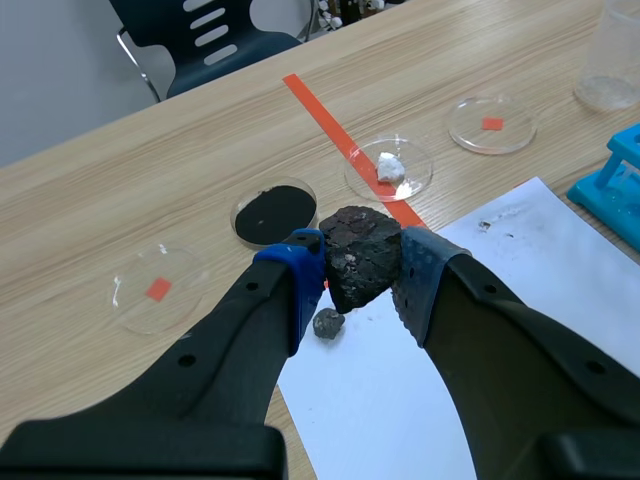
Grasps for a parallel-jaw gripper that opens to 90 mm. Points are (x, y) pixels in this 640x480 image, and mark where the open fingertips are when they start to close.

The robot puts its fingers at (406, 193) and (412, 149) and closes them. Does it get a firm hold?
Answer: No

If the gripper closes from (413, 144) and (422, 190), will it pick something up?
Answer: No

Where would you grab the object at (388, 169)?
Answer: [[367, 170], [415, 169]]

